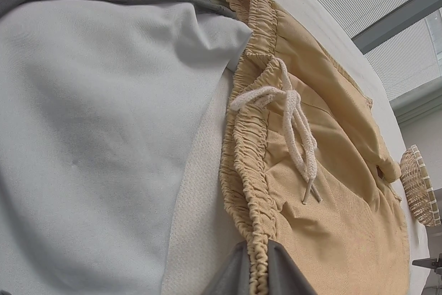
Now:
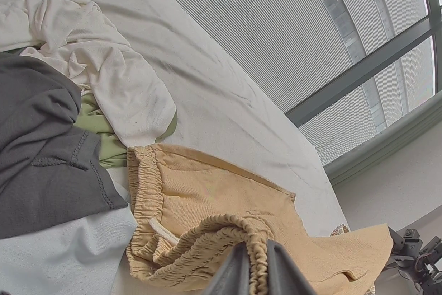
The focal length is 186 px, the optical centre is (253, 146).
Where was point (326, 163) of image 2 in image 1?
[391, 99]
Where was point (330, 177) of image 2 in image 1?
[395, 112]
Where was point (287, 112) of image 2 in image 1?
[351, 38]
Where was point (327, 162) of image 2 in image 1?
[392, 97]
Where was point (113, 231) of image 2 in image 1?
[222, 31]
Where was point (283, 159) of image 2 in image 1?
[356, 70]
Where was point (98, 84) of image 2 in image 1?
out of view
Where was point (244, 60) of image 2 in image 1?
out of view
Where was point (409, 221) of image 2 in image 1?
out of view
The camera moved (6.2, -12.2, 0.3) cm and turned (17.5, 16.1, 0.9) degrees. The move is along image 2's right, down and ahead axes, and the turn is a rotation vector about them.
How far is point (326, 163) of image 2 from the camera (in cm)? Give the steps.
Match in image 1: (391, 99)
Lens distortion: too large to triangulate
Estimated depth: about 184.5 cm
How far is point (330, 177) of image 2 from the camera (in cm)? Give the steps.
Match in image 1: (395, 112)
Lens distortion: too large to triangulate
Estimated depth: about 186.5 cm
